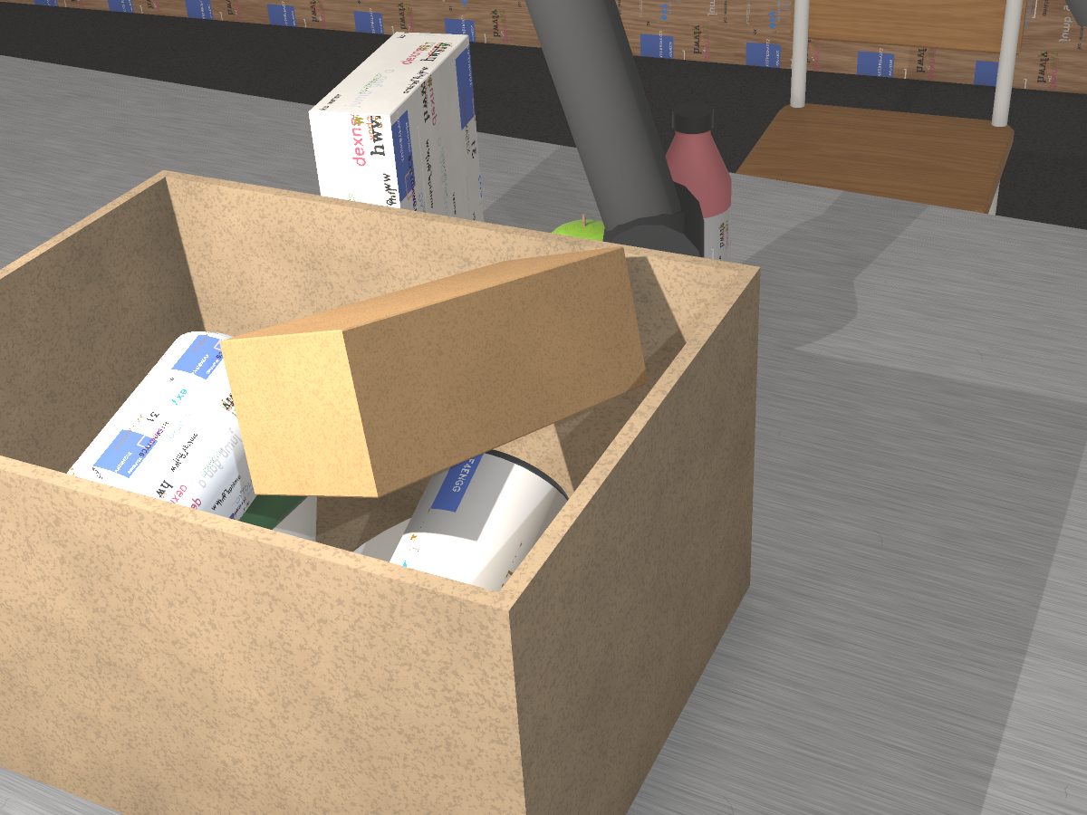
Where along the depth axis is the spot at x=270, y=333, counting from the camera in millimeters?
665 mm.

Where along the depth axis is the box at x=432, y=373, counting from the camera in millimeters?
662 mm.

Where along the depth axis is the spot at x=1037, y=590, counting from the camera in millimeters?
870 mm.

